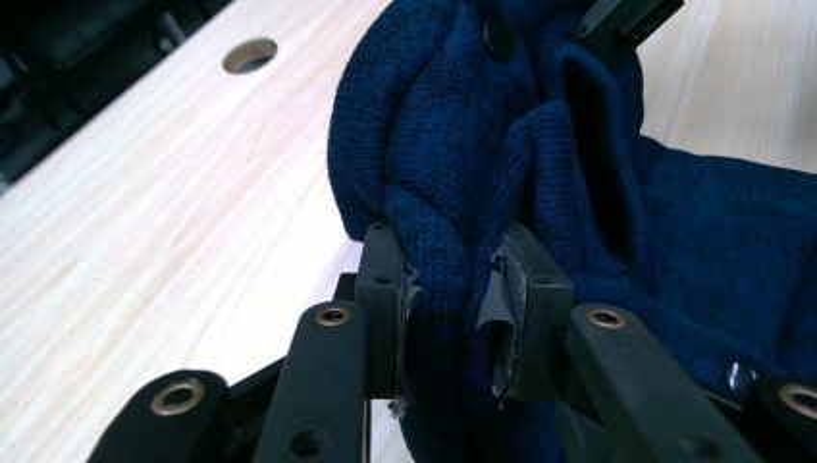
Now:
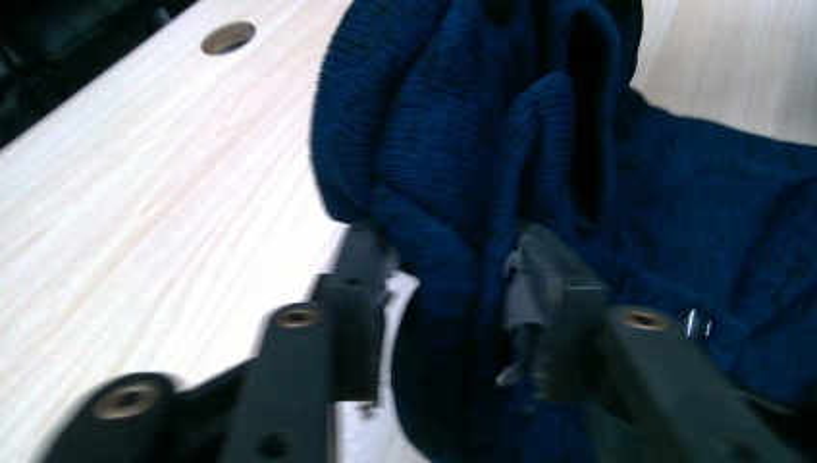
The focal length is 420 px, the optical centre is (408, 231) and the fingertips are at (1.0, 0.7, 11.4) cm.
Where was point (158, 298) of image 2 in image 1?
[198, 335]
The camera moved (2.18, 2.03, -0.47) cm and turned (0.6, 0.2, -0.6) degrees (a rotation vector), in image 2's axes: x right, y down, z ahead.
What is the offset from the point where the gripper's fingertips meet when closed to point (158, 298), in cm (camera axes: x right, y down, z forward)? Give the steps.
Same point in image 1: (198, 335)
Lens distortion: small
Without the rotation = (198, 335) rotated by (-0.6, -0.2, 0.6) degrees = (195, 338)
Shift in y = 338 - 298 = 40 px
Pixels from centre = 338 - 231 = 107 px
Depth = (focal length · move down - pixels from centre · move ahead) / shift = (420 · 2.03 - 107 · (-0.47)) / 40 = (852.6 - (-50.29)) / 40 = 902.89 / 40 = 22.6 cm
Right of the camera = (x - centre x) · depth / focal length = (158 - 408) · 22.6 / 420 = -13.5 cm
Down from the camera = (y - centre y) · depth / focal length = (298 - 231) · 22.6 / 420 = 3.6 cm
Offset = (right, down, depth) - fingertips = (-13.5, 3.6, 22.6) - (1.0, 0.7, 11.4) = (-14.5, 2.9, 11.2) cm
Between the fingers? no
